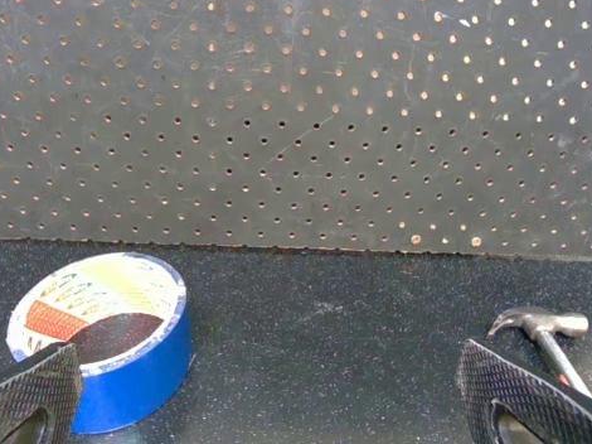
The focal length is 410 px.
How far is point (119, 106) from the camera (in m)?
0.30
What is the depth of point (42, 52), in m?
0.28
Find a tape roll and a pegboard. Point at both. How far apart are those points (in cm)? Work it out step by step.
Tape roll: pixel (105, 305), depth ≈ 27.0 cm
Pegboard: pixel (425, 121), depth ≈ 30.3 cm
Gap in the image plane ≈ 25.7 cm
Depth gap = 30.3 − 27.0 = 3.3 cm
Total distance = √(gap in the image plane² + depth gap²) = √(25.7² + 3.3²) = 25.9 cm
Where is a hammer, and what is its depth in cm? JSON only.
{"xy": [537, 319], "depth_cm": 27.2}
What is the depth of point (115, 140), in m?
0.31
